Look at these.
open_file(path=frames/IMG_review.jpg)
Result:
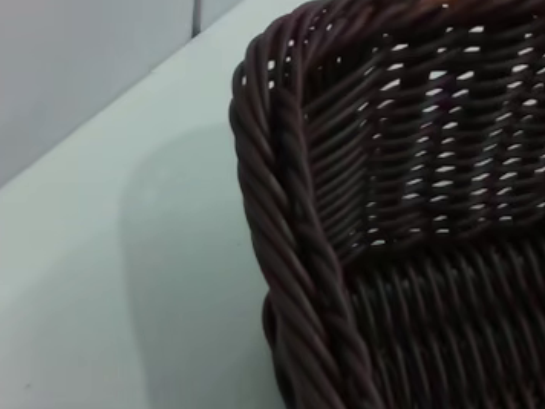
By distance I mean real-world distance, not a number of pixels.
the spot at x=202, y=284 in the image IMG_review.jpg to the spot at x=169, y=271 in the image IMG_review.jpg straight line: 13mm
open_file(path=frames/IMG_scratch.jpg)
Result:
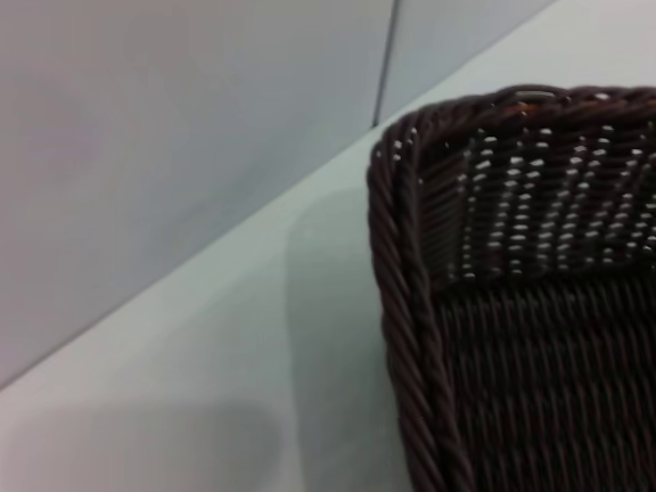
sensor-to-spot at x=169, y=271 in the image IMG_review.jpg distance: 334mm
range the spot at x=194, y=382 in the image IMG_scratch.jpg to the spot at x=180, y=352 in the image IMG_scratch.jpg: 17mm
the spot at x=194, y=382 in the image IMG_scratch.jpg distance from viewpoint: 325mm
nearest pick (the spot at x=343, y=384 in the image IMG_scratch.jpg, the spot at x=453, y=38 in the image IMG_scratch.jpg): the spot at x=343, y=384 in the image IMG_scratch.jpg
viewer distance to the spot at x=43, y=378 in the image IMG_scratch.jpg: 319mm
